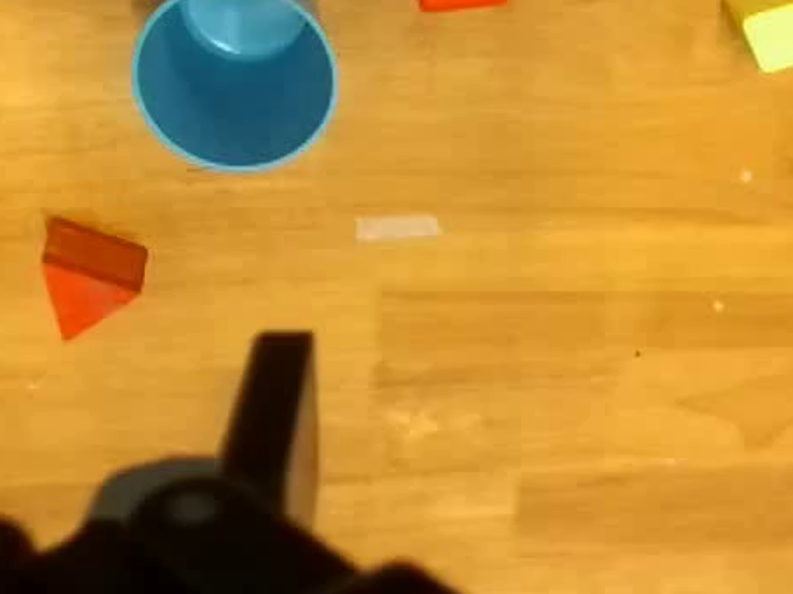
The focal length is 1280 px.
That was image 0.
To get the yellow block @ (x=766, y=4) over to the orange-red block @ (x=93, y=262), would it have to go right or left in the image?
left
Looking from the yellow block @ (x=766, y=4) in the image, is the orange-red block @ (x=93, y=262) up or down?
down
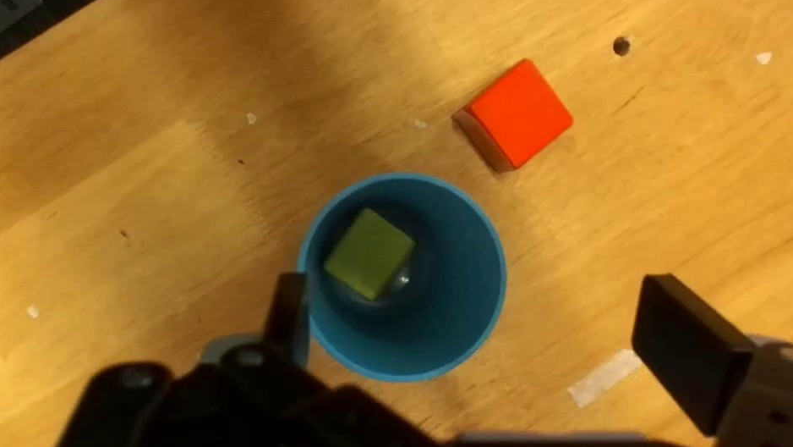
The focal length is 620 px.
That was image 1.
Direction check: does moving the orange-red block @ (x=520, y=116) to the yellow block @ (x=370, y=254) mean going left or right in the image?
left
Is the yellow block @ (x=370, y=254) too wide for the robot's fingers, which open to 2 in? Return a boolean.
false
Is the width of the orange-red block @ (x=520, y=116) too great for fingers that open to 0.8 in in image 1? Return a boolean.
true
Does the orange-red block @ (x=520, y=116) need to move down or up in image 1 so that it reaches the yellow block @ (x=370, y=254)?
down
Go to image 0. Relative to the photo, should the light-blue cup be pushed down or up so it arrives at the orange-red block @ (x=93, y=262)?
down
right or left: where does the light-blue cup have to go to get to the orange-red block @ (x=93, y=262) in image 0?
left
